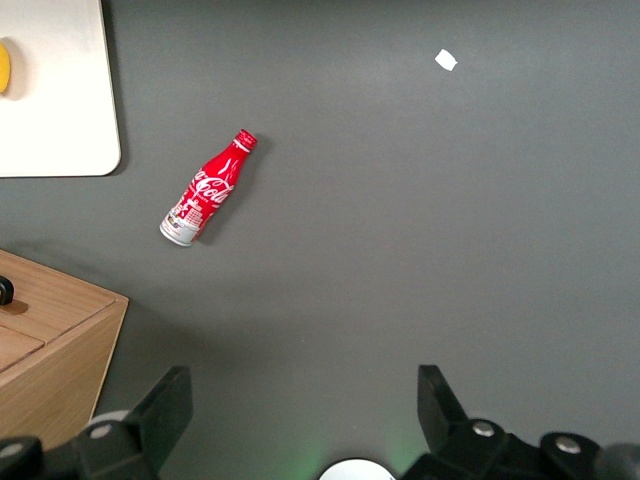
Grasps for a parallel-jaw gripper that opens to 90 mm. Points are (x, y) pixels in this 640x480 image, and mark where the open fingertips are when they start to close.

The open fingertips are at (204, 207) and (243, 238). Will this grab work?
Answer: No

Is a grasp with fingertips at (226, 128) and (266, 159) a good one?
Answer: No

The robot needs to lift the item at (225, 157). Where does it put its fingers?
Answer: [[192, 171], [233, 202]]

